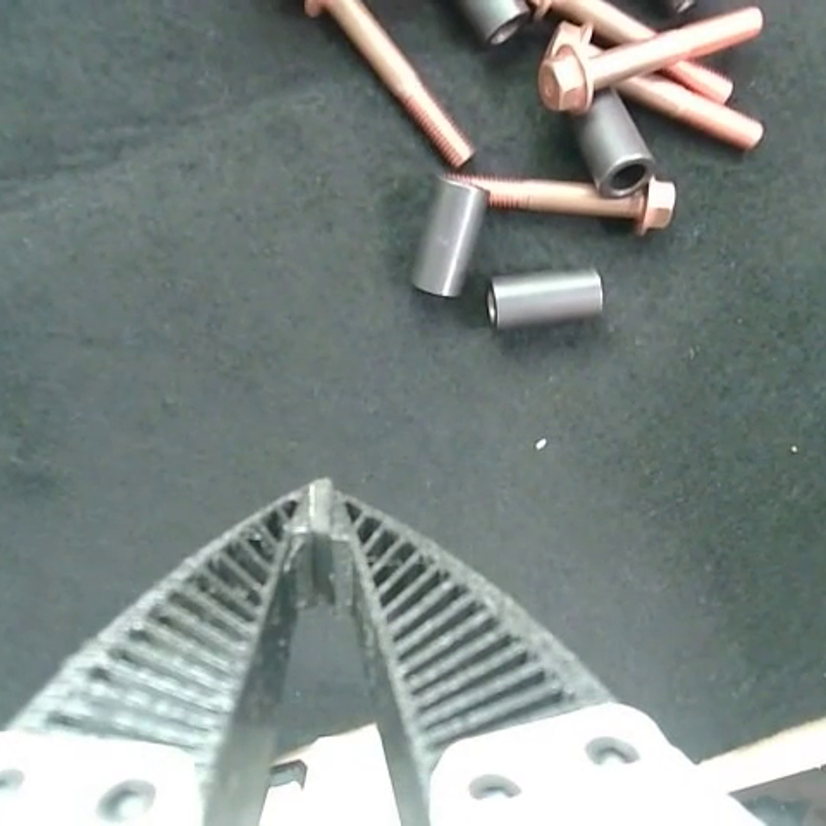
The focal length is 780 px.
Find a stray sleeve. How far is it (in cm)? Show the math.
Pixel: (542, 300)
Endpoints: (487, 304), (603, 290)
Span in the image = √((603 − 487)² + (304 − 290)²) = 117 px
Physical span ≈ 3.7 cm
Depth = focal length × physical span / span in the image = 780 × 3.7 / 117 = 24.7 cm
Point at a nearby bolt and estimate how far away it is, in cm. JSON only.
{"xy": [553, 195], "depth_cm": 24.4}
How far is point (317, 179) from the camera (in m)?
0.244
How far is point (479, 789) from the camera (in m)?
0.075
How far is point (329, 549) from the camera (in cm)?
11.7
